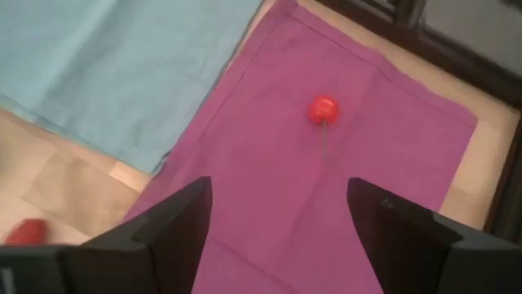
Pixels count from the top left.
Jaw opening for the small red cherry?
2.5 cm.

